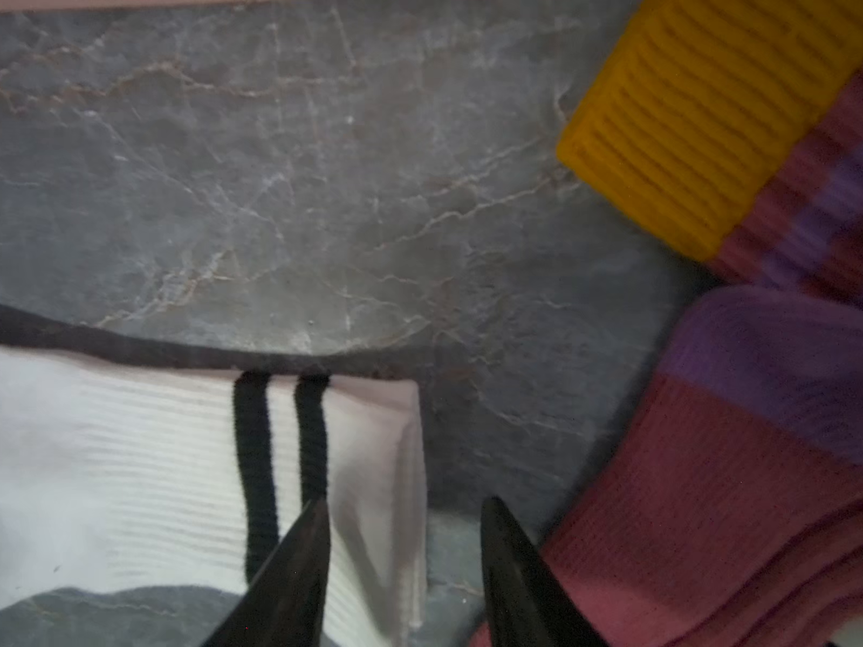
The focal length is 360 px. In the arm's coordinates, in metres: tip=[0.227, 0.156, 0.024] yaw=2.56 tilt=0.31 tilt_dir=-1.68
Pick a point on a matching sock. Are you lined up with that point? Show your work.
Matching sock: at (739, 535)
Where the gripper would land: (406, 506)
Offset right in the picture ≈ 0.083 m
Offset up in the picture ≈ 0.001 m
Picture right, in the arm's axes = (cos(yaw), sin(yaw)) = (cos(2.56), sin(2.56)) = (-0.836, 0.549)
Picture up, in the arm's axes = (-sin(yaw), cos(yaw)) = (-0.549, -0.836)
Move = offset right * picture right + offset up * picture up = 0.083 * (-0.836, 0.549) + 0.001 * (-0.549, -0.836) = (-0.070, 0.045) m
Target = tip + move = (0.227, 0.156) + (-0.070, 0.045) = (0.157, 0.201) m
Length of the move = sqrt((-0.070)^2 + 0.045^2) = 0.083 m
Lined up (within 0.02 m)? 0.083 >= 0.02, so no
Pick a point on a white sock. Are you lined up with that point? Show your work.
White sock: at (77, 468)
Where the gripper would land: (406, 506)
Offset right in the picture ≈ -0.108 m
Offset up in the picture ≈ -0.001 m
Picture right, in the arm's axes = (cos(yaw), sin(yaw)) = (cos(2.56), sin(2.56)) = (-0.836, 0.549)
Picture up, in the arm's axes = (-sin(yaw), cos(yaw)) = (-0.549, -0.836)
Move = offset right * picture right + offset up * picture up = -0.108 * (-0.836, 0.549) + (-0.001) * (-0.549, -0.836) = (0.091, -0.058) m
Target = tip + move = (0.227, 0.156) + (0.091, -0.058) = (0.318, 0.098) m
Length of the move = sqrt(0.091^2 + (-0.058)^2) = 0.108 m
Lined up (within 0.02 m)? 0.108 >= 0.02, so no
